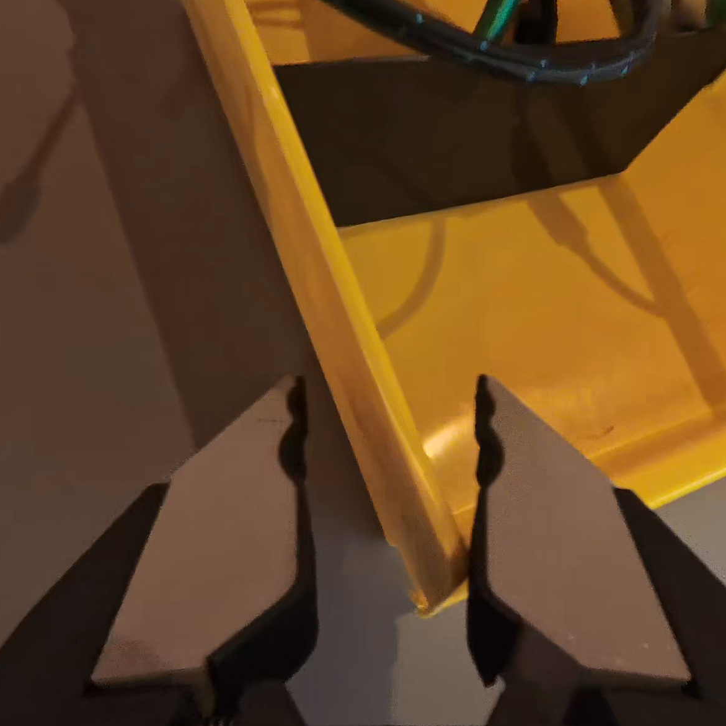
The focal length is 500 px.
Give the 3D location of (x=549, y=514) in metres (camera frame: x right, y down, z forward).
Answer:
(0.033, 0.027, 0.082)

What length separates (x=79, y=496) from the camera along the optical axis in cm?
17.0

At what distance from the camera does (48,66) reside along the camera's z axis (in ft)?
0.769

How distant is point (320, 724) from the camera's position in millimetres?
152

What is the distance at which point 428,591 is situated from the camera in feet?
0.388

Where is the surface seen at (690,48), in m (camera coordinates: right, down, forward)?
(0.124, -0.114, 0.196)

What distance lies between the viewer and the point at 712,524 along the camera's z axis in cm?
20.1

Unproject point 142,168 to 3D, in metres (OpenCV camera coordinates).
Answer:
(-0.088, -0.076, 0.223)

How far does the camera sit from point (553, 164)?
237 mm

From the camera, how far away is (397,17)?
112 mm

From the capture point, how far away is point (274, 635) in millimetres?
65

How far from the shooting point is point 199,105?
0.240 meters
